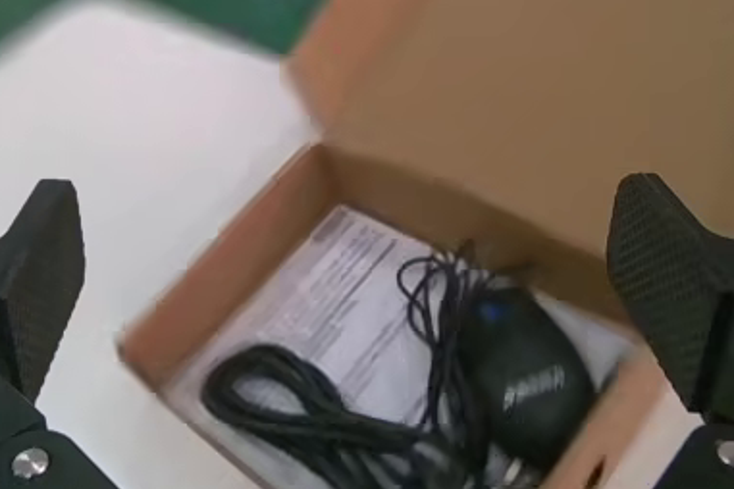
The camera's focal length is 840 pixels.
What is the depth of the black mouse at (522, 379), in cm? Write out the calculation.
Physical size: about 5.4 cm
Edges: (480, 398), (579, 354)
Size in pixels = sqrt((579 - 480)^2 + (398 - 354)^2) = 108 px
Distance from the camera = focal length * physical size / size in pixels = 840 * 5.4 / 108 = 42.0 cm
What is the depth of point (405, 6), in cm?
54.9
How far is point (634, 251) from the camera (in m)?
0.139
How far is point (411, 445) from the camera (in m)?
0.417
